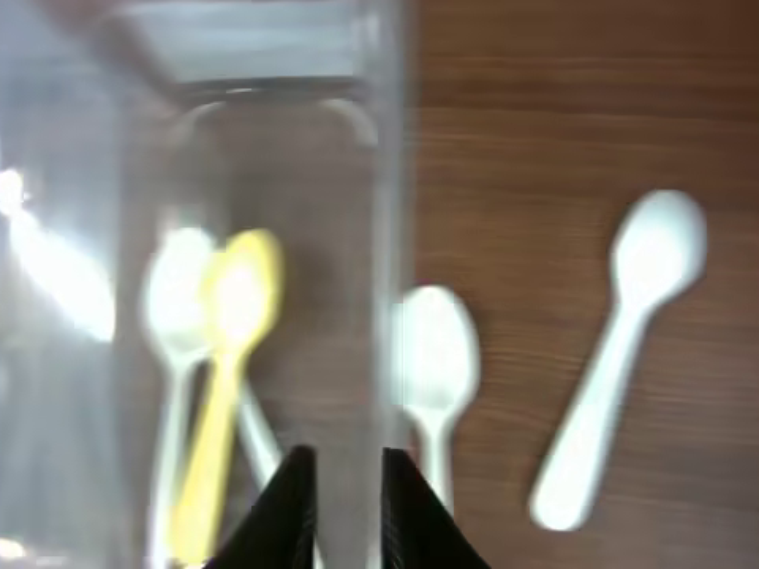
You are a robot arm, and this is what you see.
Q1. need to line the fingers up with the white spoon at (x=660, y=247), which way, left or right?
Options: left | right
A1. right

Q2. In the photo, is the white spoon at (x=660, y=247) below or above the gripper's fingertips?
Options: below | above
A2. above

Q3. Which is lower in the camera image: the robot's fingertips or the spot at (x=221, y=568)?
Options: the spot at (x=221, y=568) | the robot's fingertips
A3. the spot at (x=221, y=568)

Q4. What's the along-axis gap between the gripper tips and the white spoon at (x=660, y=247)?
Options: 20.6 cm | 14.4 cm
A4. 14.4 cm

